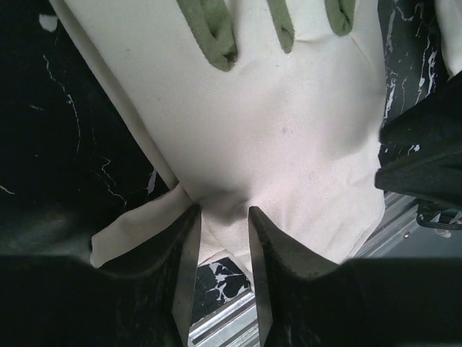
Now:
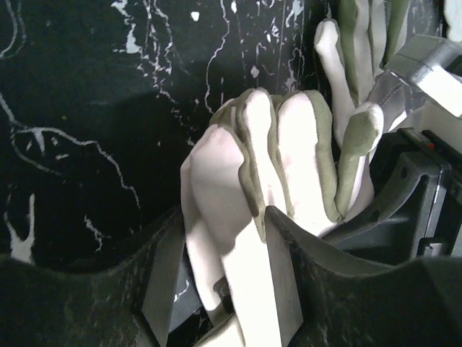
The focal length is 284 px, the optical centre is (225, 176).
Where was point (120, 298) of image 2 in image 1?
on the gripper
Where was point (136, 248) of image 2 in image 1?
on the gripper
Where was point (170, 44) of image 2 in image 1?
out of view
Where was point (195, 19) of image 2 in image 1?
out of view
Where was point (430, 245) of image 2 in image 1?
out of view
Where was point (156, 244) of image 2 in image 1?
on the gripper
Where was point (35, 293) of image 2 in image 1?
on the gripper
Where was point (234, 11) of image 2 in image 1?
out of view
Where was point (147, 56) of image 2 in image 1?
out of view
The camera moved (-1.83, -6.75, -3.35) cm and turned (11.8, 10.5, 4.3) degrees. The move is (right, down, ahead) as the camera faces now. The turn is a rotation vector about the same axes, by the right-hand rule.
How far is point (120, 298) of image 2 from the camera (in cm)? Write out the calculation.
Match in image 1: it moves with the camera, so can't triangulate
Depth by eye ≈ 6.2 cm
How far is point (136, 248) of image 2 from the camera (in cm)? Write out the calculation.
Match in image 1: it moves with the camera, so can't triangulate
Depth by eye ≈ 8.8 cm
